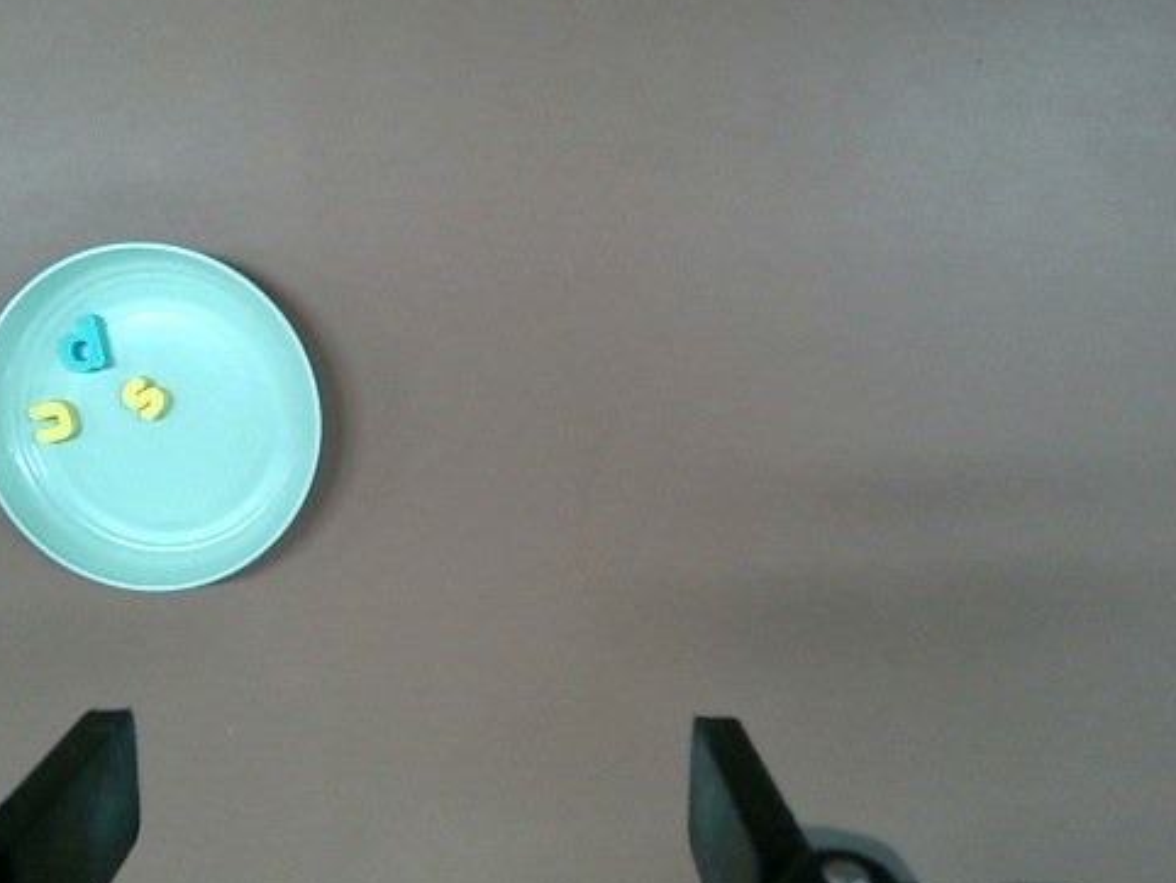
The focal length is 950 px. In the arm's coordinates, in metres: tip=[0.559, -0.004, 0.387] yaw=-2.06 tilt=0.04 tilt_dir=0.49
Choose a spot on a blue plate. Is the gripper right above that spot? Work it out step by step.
Blue plate: pixel (167, 501)
Where the gripper would land: (479, 432)
Gap right in the picture ≈ -0.184 m
Gap up in the picture ≈ -0.037 m
Picture right, in the arm's axes = (cos(yaw), sin(yaw)) = (cos(-2.06), sin(-2.06)) = (-0.470, -0.883)
Picture up, in the arm's axes = (-sin(yaw), cos(yaw)) = (0.883, -0.470)
Move = gap right * picture right + gap up * picture up = -0.184 * (-0.470, -0.883) + (-0.037) * (0.883, -0.470) = (0.054, 0.180) m
New position = tip + move = (0.559, -0.004) + (0.054, 0.180) = (0.613, 0.176) m
Length of the move = sqrt(0.054^2 + 0.180^2) = 0.188 m
Lined up (within 0.02 m)? 0.188 >= 0.02, so no
